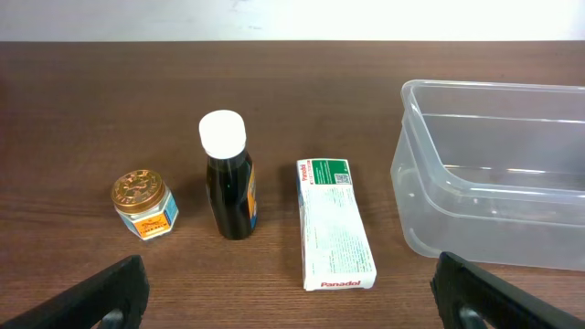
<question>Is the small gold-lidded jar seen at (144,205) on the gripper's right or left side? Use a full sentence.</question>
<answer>Aligning the TCP with the small gold-lidded jar seen at (144,205) requires a shift to the left.</answer>
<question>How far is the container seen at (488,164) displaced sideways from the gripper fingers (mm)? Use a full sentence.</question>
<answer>To line the gripper up with the container seen at (488,164), it needs to move 214 mm right.</answer>
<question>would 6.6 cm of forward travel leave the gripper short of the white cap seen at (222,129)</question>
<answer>Yes</answer>
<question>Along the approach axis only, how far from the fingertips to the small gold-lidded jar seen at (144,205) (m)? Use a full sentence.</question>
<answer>The along-axis distance from the fingertips to the small gold-lidded jar seen at (144,205) works out to 0.121 m.</answer>
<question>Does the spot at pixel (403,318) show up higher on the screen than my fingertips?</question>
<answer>No.</answer>
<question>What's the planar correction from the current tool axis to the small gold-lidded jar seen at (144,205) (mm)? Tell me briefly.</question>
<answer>It's 115 mm left and 56 mm down.</answer>
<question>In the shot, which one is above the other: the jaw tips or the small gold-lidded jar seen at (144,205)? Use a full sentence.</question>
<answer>In the shot, the small gold-lidded jar seen at (144,205) is above the jaw tips.</answer>
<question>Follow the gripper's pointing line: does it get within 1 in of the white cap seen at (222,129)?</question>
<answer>No</answer>
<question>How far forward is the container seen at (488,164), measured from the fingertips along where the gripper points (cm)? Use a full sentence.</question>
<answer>Measured along the approach axis, the fingertips are short of the container seen at (488,164) by 22.1 cm.</answer>
